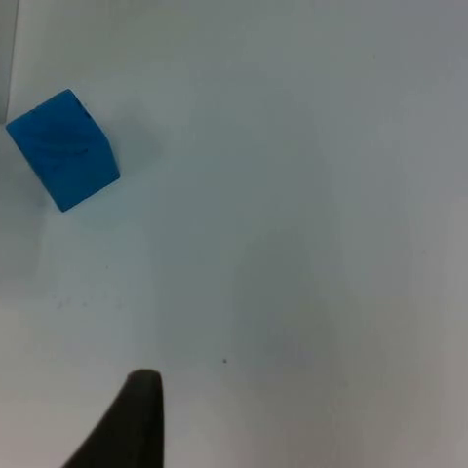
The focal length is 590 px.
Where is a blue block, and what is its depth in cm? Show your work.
Location: (66, 148)
Edge pixels: (38, 106), (95, 191)
Span in pixels = sqrt((95 - 38)^2 + (191 - 106)^2) = 102 px
Physical span: about 6.7 cm
Depth = focal length * physical span / span in pixels = 590 * 6.7 / 102 = 38.8 cm
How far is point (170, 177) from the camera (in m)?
0.425
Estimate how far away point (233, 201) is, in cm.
41.5
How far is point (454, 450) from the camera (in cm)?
34.8
